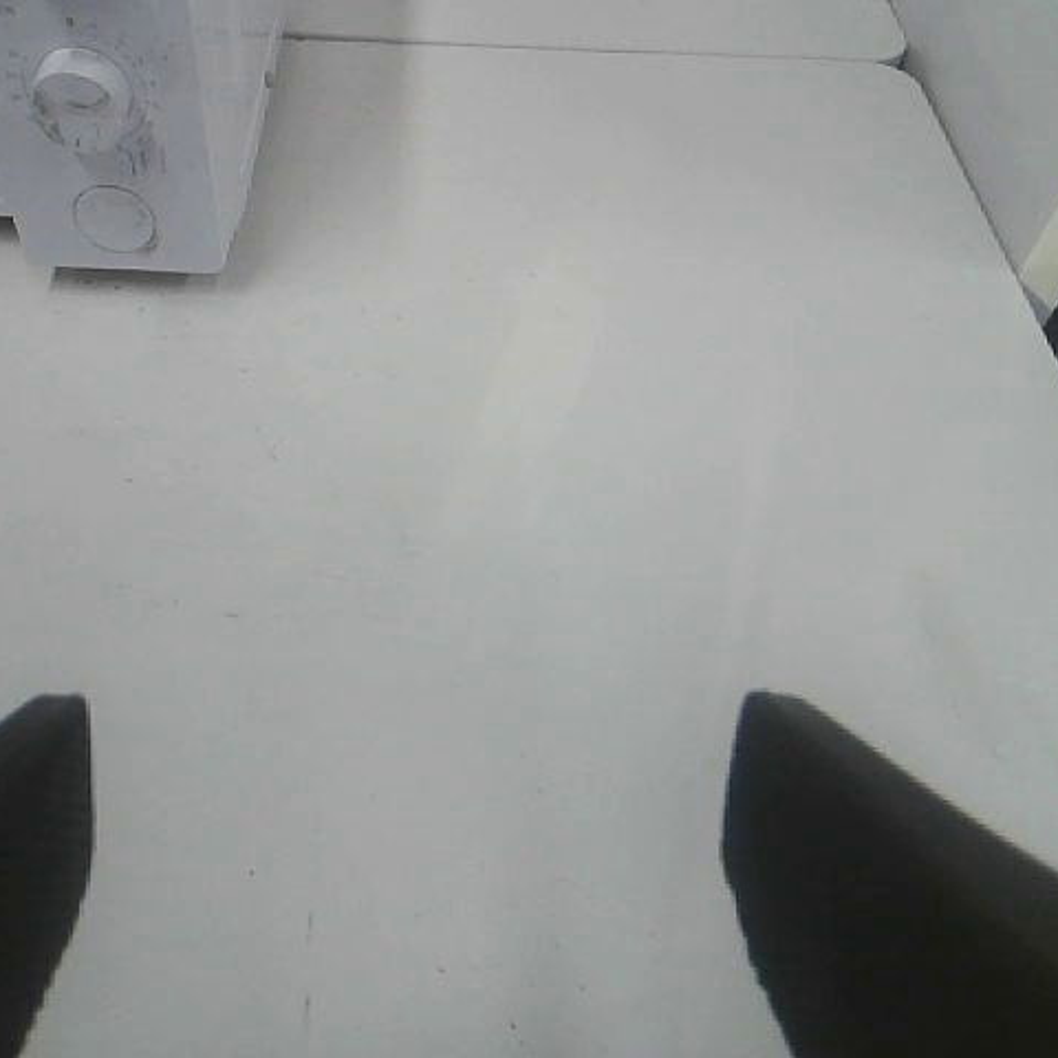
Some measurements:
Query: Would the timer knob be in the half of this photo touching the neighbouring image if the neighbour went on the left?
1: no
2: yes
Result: 2
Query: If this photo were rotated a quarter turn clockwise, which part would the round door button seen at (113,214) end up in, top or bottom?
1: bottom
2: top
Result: 2
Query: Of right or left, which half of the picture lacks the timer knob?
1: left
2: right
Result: 2
